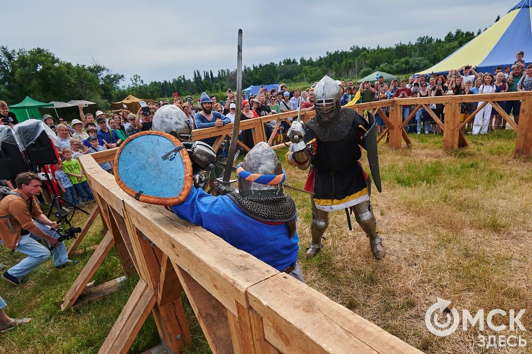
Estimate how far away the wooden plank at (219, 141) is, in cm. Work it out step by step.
Edge pixels: (225, 134), (213, 148)
True span ≈ 31.6 cm
Apparent span = √((225 - 213)² + (148 - 134)²) = 18 px
Focal length ≈ 300 px
Distance from the camera = focal length · true span / apparent span = 300 · 31.6 / 18 = 526.7 cm
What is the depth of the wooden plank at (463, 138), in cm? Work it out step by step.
Edge pixels: (462, 129), (462, 147)
True span ≈ 39.3 cm
Apparent span = 147 - 129 = 18 px
Distance from the camera = focal length · true span / apparent span = 300 · 39.3 / 18 = 655.0 cm
